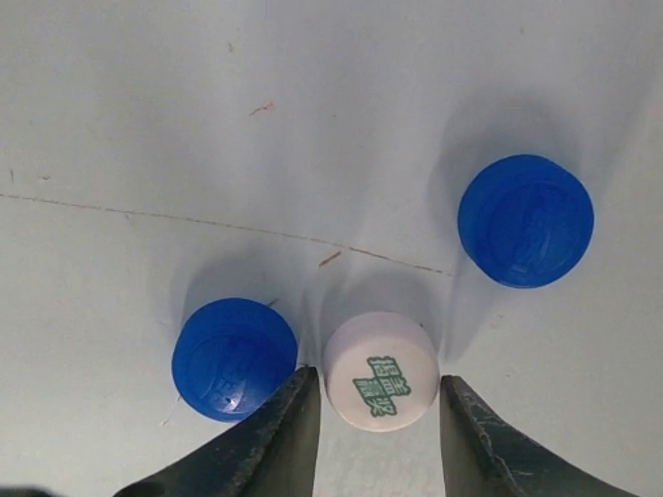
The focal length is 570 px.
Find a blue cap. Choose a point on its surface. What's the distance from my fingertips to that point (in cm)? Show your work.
Where the fingertips would meet: at (374, 388), depth ≈ 14.9 cm
Blue cap: at (526, 215), depth ≈ 13.1 cm
Forward = object depth - fingertip depth = 13.1 - 14.9 = -1.8 cm
Right of the fingertips ≈ 3.5 cm
Down from the fingertips ≈ -4.2 cm
Total distance = √(forward² + right² + down²) = √((-1.8)² + 3.5² + (-4.2)²) = 5.8 cm
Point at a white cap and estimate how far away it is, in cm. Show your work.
Pixel: (381, 359)
Edges: (381, 312), (381, 431)
Size in pixels = 431 - 312 = 119 px
True size ≈ 3.0 cm
Distance = focal length × true size / size in pixels = 570 × 3.0 / 119 = 14.4 cm
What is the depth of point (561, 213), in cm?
13.1
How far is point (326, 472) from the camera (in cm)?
16.9
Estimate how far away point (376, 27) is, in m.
0.121
